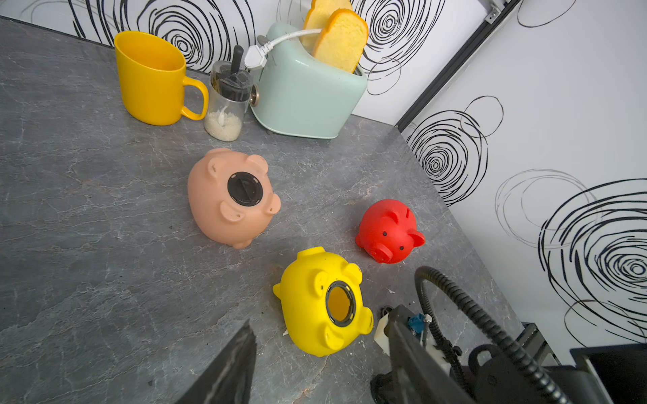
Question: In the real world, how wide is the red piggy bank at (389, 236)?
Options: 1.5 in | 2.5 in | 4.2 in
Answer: 4.2 in

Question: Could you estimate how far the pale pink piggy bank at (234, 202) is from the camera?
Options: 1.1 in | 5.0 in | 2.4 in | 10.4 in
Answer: 10.4 in

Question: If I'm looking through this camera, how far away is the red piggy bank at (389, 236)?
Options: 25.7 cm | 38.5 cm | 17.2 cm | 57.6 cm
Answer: 38.5 cm

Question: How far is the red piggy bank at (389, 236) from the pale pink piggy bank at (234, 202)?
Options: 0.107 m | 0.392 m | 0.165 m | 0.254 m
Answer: 0.254 m

